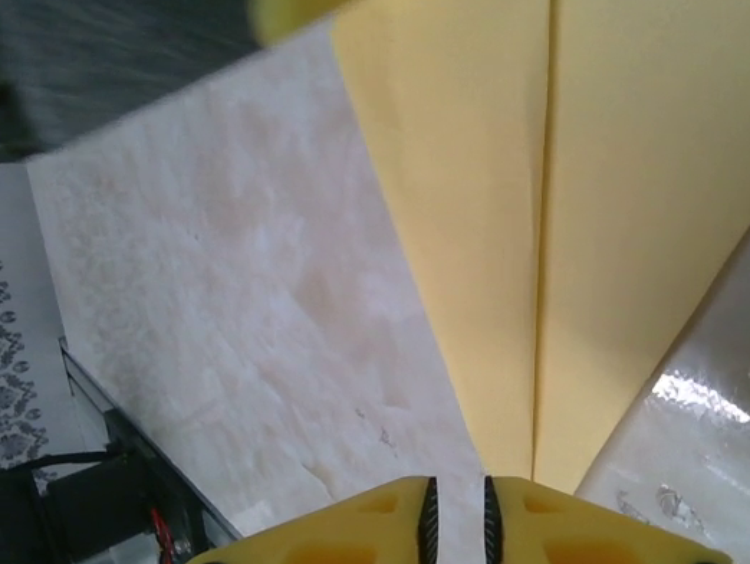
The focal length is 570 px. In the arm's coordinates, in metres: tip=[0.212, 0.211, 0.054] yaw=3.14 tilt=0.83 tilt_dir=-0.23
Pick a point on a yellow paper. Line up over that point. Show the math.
Yellow paper: at (444, 52)
Going straight down, the gripper lands at: (610, 411)
Gap right in the image ≈ -0.049 m
Gap up in the image ≈ 0.077 m
Image right, in the arm's axes = (cos(yaw), sin(yaw)) = (cos(3.14), sin(3.14)) = (-1.000, 0.002)
Image up, in the arm's axes = (-sin(yaw), cos(yaw)) = (-0.002, -1.000)
Move = gap right × image right + gap up × image up = -0.049 × (-1.000, 0.002) + 0.077 × (-0.002, -1.000) = (0.049, -0.077) m
Target = tip + move = (0.212, 0.211) + (0.049, -0.077) = (0.261, 0.134) m
Distance to move = √(0.049² + (-0.077)²) = 0.091 m
Lined up before the move (within 0.02 m)? 0.091 ≥ 0.02, so no
